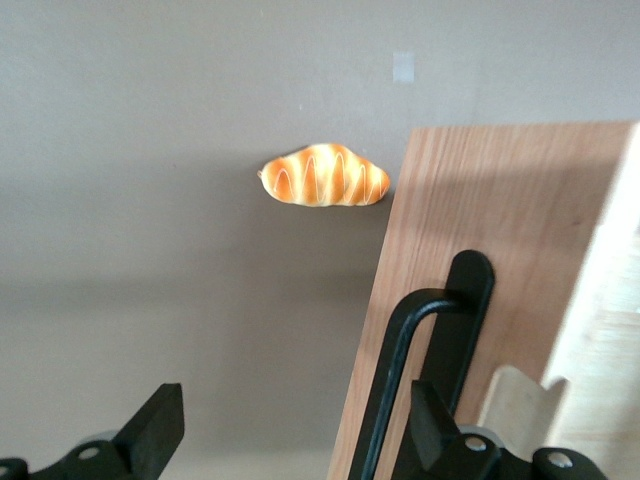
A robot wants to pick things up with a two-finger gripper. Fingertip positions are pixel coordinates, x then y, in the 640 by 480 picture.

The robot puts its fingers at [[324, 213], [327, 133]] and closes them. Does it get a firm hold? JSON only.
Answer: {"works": true}

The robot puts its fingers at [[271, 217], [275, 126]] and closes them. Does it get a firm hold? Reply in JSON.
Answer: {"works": false, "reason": "off_balance"}

